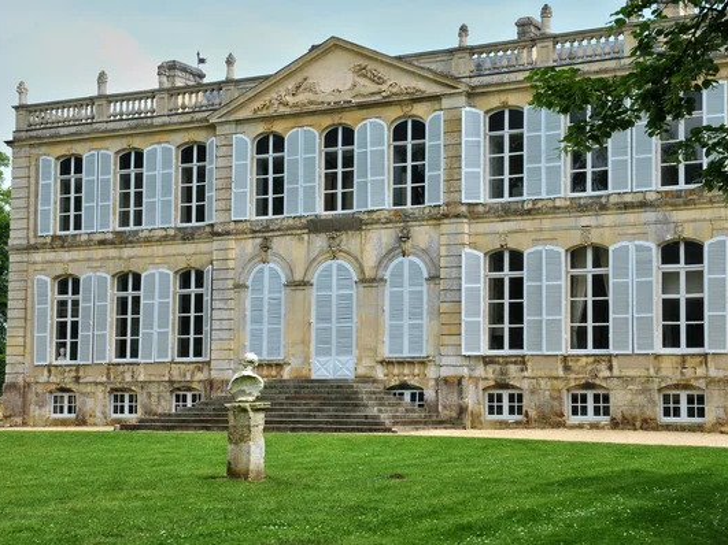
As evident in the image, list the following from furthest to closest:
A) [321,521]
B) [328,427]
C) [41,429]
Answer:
[41,429] → [328,427] → [321,521]

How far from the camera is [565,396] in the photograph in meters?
26.6

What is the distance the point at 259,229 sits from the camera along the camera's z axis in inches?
1202

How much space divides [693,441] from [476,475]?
793 centimetres

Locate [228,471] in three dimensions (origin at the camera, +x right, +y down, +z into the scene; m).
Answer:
(-1.63, 2.40, 15.12)

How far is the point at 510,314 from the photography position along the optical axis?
27521mm

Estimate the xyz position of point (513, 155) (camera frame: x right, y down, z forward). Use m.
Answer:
(3.31, -2.60, 27.82)

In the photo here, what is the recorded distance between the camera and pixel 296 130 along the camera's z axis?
30.2 m

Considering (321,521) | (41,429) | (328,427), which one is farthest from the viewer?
(41,429)

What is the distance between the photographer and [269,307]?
99.2 ft

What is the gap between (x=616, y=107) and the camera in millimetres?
12948

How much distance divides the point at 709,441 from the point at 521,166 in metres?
8.17

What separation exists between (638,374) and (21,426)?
16.3 meters

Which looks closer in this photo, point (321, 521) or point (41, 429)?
point (321, 521)

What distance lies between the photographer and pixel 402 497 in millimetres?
13536

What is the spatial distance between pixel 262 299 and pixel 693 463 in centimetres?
1517

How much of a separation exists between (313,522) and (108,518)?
203 cm

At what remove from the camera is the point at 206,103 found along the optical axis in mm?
32128

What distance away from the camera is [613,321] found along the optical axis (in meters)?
26.2

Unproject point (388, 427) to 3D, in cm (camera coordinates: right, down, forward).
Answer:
(49, 310, 2498)

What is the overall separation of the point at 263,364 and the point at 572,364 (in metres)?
7.63

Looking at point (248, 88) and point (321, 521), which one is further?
point (248, 88)

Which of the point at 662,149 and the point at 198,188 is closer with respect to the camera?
the point at 662,149
